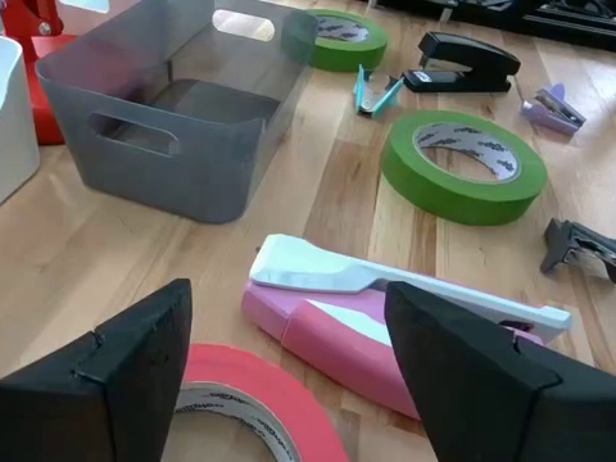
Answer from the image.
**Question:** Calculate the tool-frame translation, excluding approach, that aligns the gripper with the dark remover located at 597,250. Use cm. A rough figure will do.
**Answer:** 22 centimetres to the right, 5 centimetres down.

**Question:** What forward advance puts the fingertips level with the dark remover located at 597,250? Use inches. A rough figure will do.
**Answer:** Around 6 inches.

